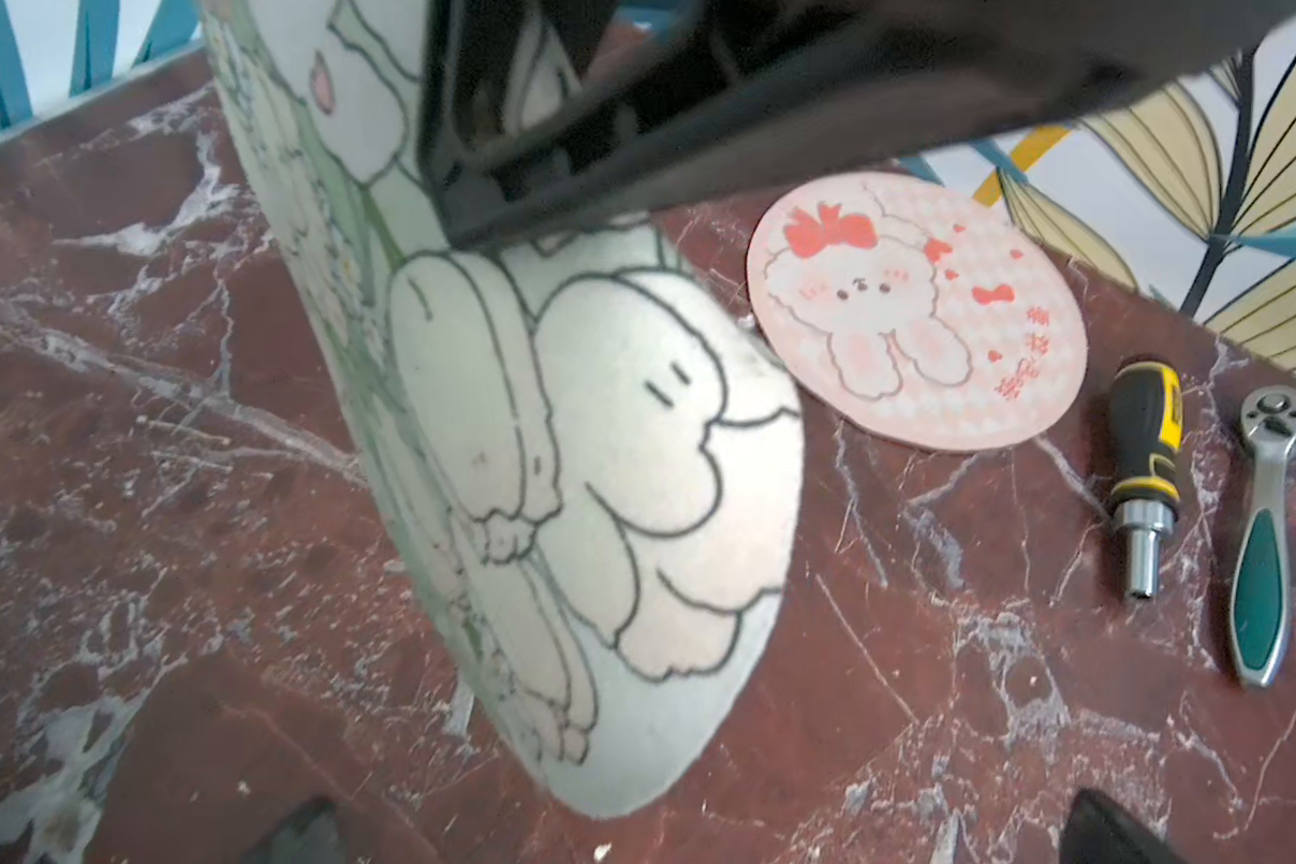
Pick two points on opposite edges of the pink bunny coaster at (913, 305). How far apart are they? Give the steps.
Actual size ≈ 18.0 cm
Opposite edges: (749, 251), (1083, 375)
Apparent size = sqrt((1083 - 749)^2 + (375 - 251)^2) = 356 px
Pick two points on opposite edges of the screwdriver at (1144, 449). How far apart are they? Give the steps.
Actual size ≈ 10.9 cm
Opposite edges: (1141, 599), (1146, 360)
Apparent size = sqrt((1146 - 1141)^2 + (599 - 360)^2) = 239 px
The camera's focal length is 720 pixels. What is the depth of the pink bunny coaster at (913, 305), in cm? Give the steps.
Depth = focal length * actual size / apparent size = 720 * 18.0 / 356 = 36.4 cm
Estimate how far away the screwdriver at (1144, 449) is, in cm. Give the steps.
Depth = focal length * actual size / apparent size = 720 * 10.9 / 239 = 32.8 cm
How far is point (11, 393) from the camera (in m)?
0.279
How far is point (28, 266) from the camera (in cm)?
31.1
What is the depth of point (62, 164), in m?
0.344
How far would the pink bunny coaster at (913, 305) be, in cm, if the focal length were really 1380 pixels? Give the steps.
Depth = focal length * actual size / apparent size = 1380 * 18.0 / 356 = 69.8 cm
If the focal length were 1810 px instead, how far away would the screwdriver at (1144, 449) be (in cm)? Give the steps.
Depth = focal length * actual size / apparent size = 1810 * 10.9 / 239 = 82.5 cm
